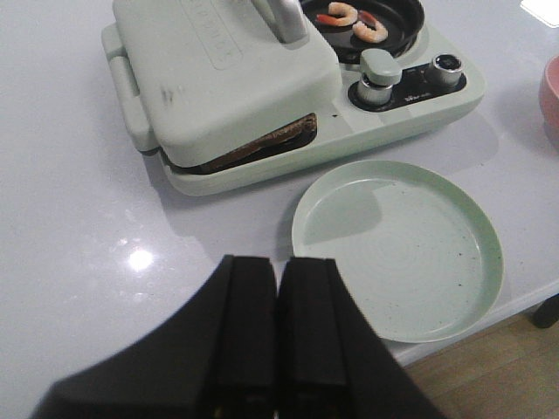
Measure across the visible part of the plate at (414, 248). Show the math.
True size: about 18.2 cm
Edges: (327, 172), (479, 319)
Size in pixels = sqrt((479 - 327)^2 + (319 - 172)^2) = 211 px
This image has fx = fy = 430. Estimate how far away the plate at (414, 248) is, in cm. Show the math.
Distance from the camera = focal length * true size / size in pixels = 430 * 18.2 / 211 = 37.1 cm
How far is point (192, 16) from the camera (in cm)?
41.1
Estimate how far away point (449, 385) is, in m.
1.074
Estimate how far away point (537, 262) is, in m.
0.396
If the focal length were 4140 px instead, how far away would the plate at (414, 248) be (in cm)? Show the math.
Distance from the camera = focal length * true size / size in pixels = 4140 * 18.2 / 211 = 357.1 cm
